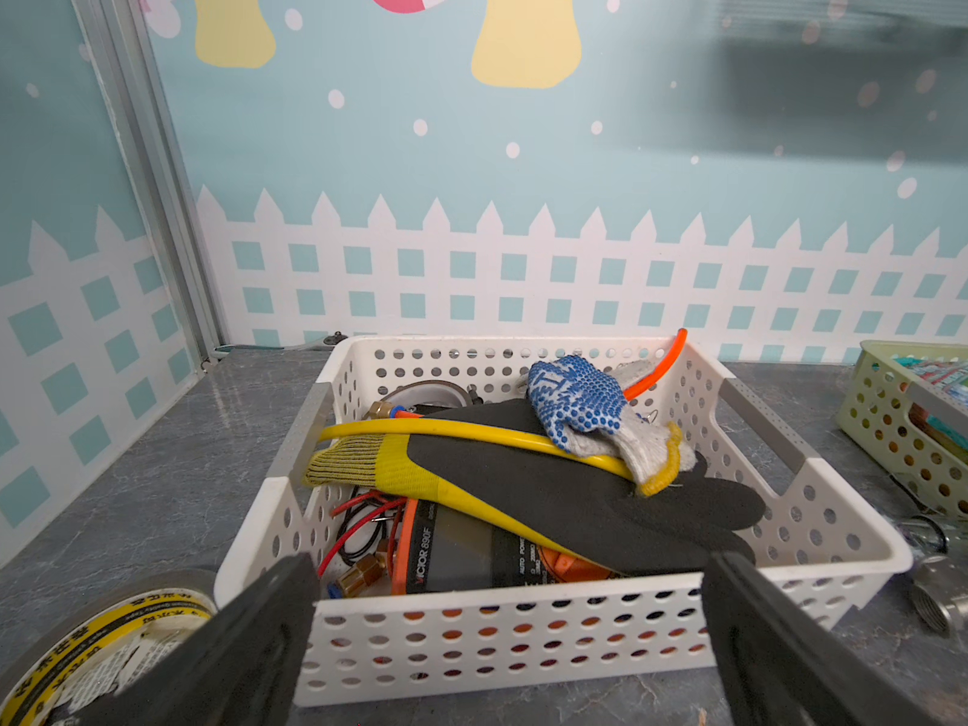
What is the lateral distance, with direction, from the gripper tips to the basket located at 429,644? That's 0.030m left.
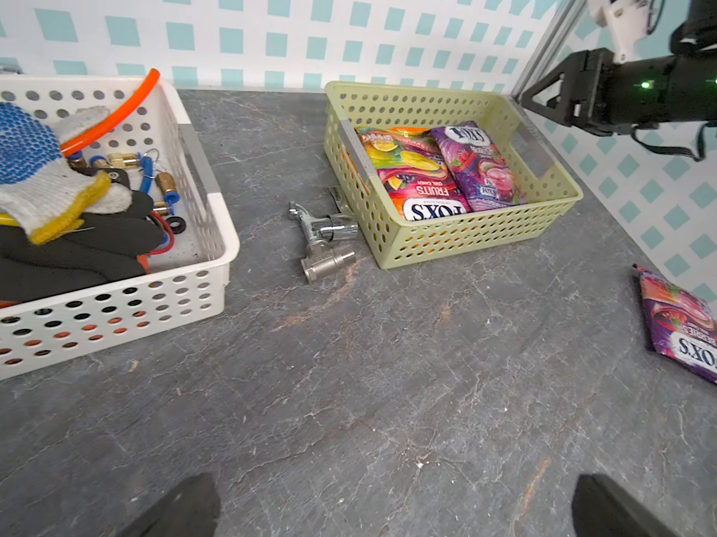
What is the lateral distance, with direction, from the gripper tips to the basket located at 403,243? That's 0.016m right.
